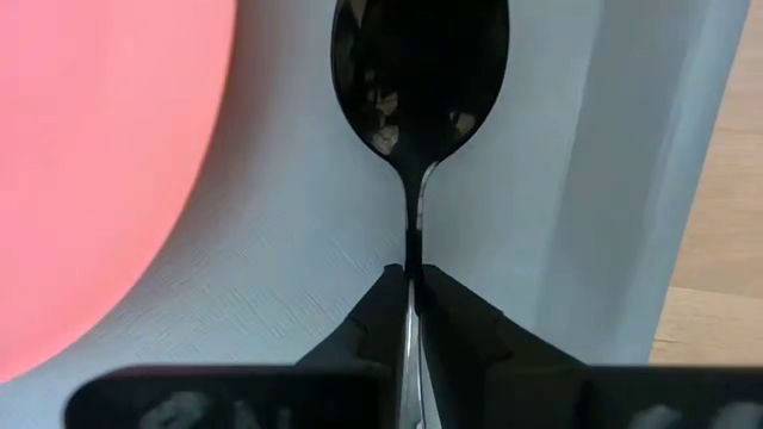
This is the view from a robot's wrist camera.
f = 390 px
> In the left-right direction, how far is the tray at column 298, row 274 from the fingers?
35 mm to the left
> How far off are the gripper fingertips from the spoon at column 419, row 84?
About 53 mm
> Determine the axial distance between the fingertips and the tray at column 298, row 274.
About 5 mm
